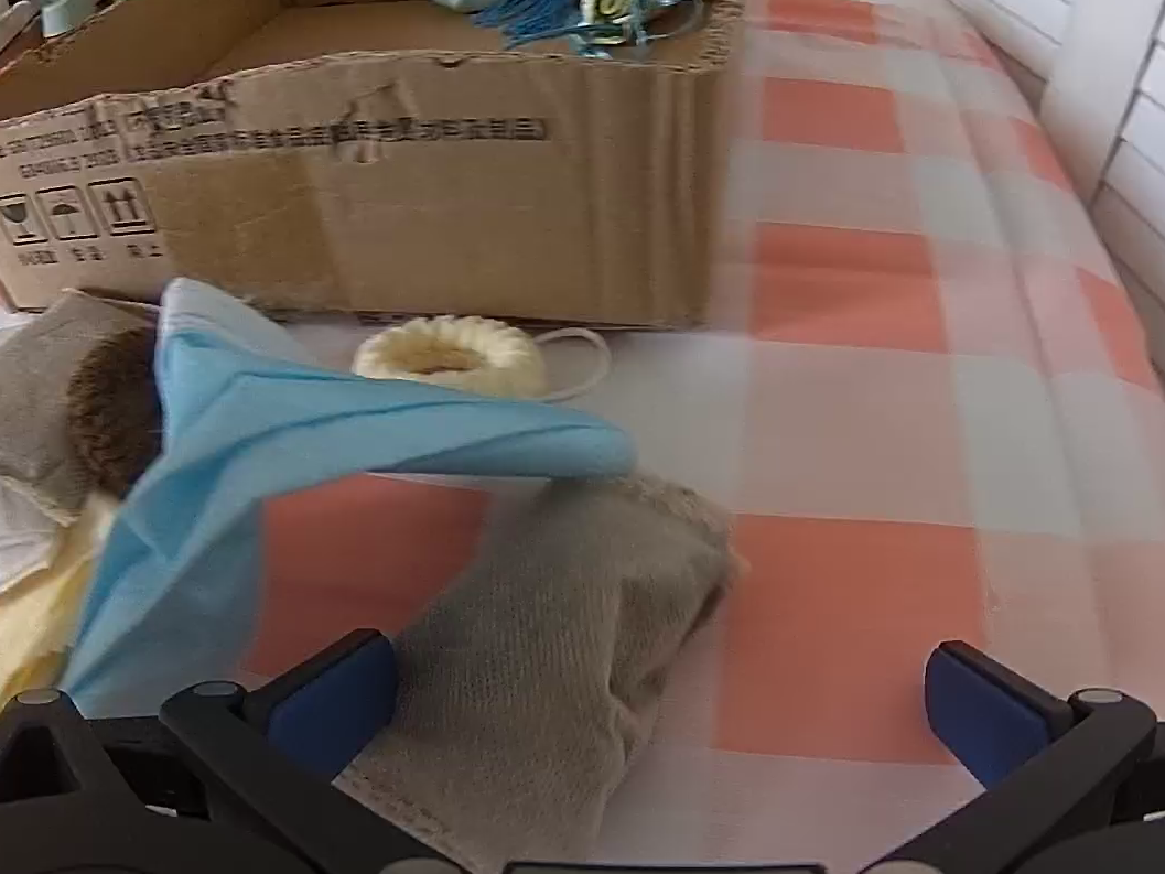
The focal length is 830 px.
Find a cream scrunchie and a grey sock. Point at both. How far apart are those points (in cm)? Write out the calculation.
Cream scrunchie: pixel (481, 356), depth ≈ 19.5 cm
Grey sock: pixel (536, 669), depth ≈ 13.5 cm
Offset across the image ≈ 6.4 cm
Depth offset = 19.5 - 13.5 = 6.0 cm
Total distance = √(offset across the image² + depth offset²) = √(6.4² + 6.0²) = 8.8 cm
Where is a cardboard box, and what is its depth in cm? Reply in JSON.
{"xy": [279, 127], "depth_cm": 16.6}
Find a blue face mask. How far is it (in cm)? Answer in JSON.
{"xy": [260, 420], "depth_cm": 11.2}
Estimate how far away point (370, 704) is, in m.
0.122
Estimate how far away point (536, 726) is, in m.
0.131
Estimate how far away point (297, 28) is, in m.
0.337
